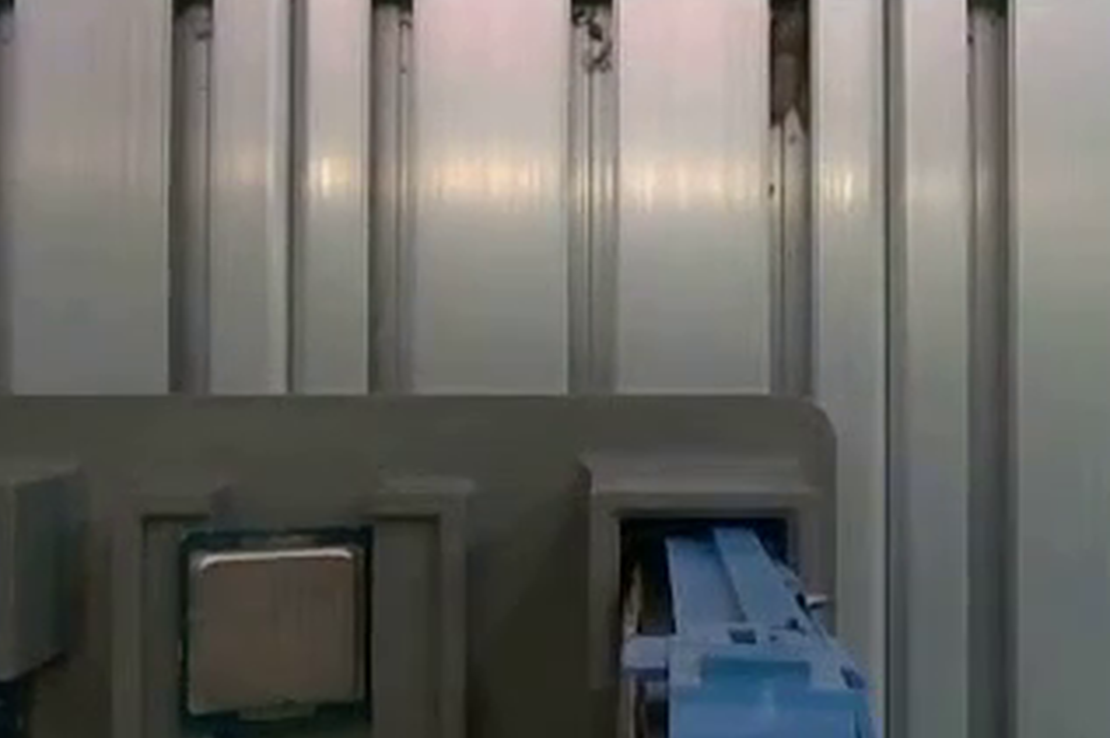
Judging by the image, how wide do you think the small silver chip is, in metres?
0.032 m

